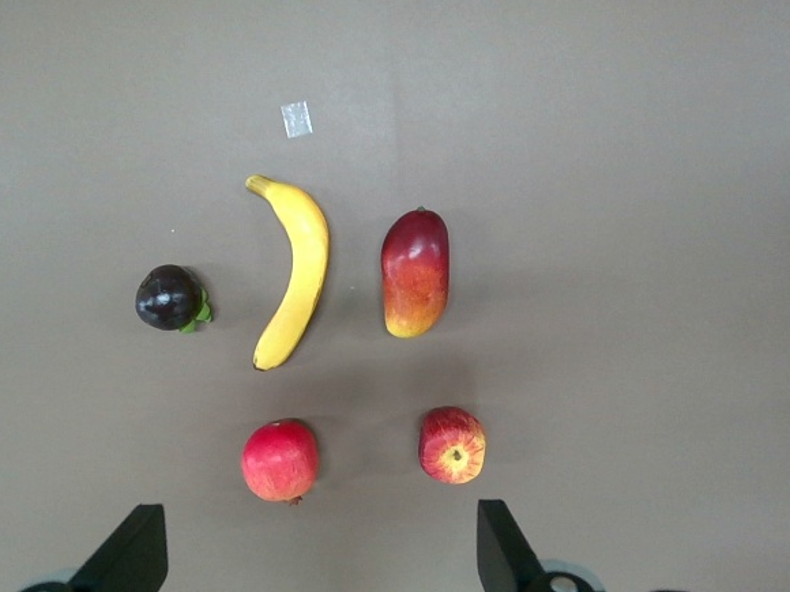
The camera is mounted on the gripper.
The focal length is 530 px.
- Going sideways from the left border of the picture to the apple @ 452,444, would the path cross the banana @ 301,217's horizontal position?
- yes
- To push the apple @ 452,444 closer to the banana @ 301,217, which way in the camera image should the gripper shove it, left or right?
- left
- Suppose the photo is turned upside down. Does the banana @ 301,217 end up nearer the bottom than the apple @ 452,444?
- yes
